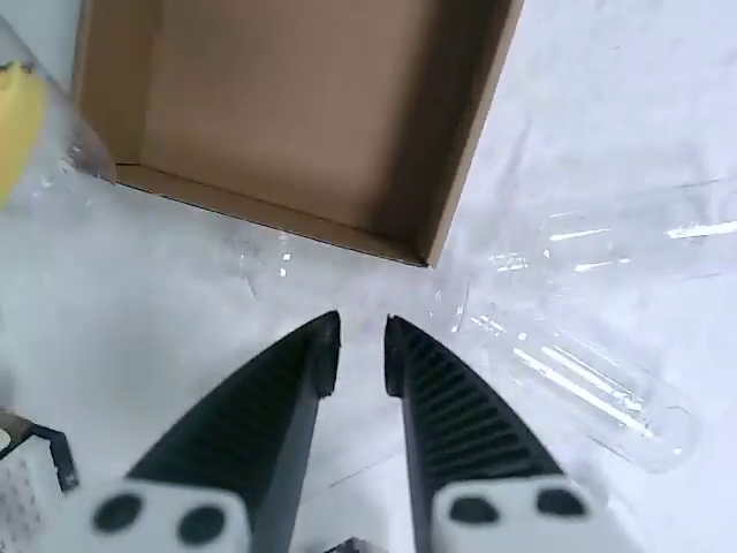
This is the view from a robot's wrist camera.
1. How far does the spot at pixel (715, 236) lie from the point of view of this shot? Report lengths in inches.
Roughly 10.3in.
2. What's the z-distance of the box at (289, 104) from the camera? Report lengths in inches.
Roughly 10.6in.
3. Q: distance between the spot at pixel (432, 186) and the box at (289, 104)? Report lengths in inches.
Roughly 3.3in.
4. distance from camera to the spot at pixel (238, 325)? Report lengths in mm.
Roughly 275mm.
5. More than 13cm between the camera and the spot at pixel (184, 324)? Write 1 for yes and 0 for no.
1
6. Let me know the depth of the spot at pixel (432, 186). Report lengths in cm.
Roughly 27.3cm.
